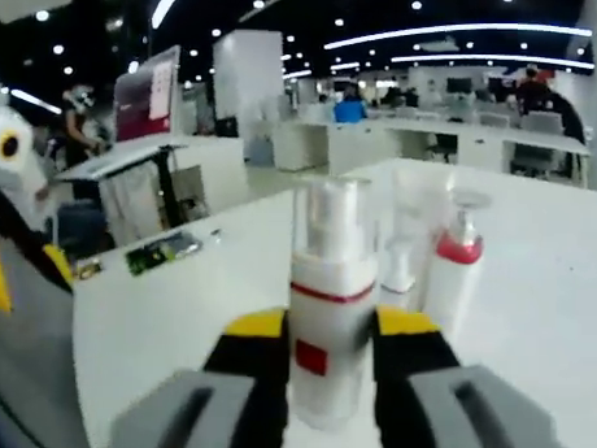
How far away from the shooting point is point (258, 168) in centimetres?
445.1

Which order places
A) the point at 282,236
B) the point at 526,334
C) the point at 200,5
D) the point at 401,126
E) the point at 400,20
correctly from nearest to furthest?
1. the point at 526,334
2. the point at 282,236
3. the point at 401,126
4. the point at 200,5
5. the point at 400,20

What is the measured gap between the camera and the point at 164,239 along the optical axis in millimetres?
535

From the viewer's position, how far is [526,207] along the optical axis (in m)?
0.486

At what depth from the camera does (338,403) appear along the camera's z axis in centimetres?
10.4

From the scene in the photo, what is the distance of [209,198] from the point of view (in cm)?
207.9

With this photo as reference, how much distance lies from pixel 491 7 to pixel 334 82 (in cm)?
339.9

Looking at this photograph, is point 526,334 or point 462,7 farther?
point 462,7

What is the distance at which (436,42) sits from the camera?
422.7 cm

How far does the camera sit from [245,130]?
444.0 centimetres

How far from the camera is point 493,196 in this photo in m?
0.573

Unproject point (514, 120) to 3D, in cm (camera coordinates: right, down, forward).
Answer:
(249.9, -113.9, 224.6)

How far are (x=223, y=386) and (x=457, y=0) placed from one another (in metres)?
4.833

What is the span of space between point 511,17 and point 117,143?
5.423 meters

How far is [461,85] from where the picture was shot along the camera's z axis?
410.3cm

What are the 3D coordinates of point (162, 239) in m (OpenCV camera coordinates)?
(-0.291, 0.041, 0.532)

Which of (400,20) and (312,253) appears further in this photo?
(400,20)

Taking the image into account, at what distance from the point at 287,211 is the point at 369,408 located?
491 millimetres

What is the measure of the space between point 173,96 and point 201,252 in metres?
0.383

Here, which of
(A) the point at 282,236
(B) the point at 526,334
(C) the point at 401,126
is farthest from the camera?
(C) the point at 401,126

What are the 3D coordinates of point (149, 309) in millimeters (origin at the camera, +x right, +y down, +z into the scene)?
(-212, 126, 332)

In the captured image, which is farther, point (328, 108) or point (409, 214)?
point (328, 108)

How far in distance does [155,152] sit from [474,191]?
32.19 inches
